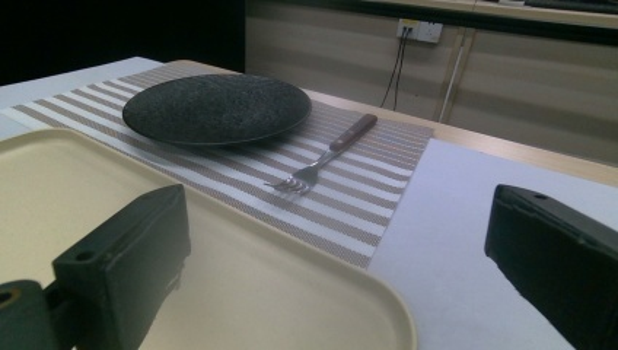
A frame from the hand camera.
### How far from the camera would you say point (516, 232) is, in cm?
Close to 7 cm.

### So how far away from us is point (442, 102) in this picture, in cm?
Looks like 139 cm.

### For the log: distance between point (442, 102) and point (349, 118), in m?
Close to 1.16 m.

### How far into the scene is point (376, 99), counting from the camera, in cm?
148 cm.

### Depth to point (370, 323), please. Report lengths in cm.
Estimated at 17 cm.

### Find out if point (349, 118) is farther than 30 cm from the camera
Yes.

